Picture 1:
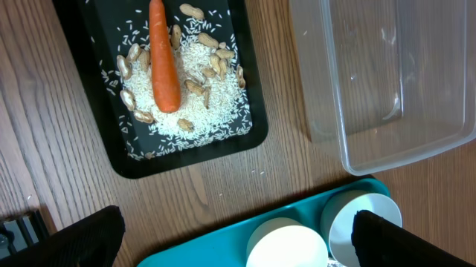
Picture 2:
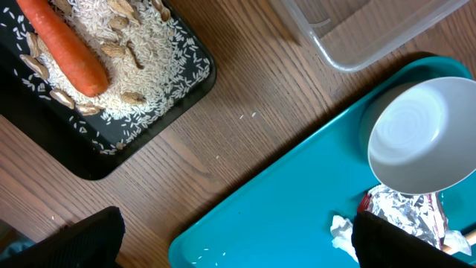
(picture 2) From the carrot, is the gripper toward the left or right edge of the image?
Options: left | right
right
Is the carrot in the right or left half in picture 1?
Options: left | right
left
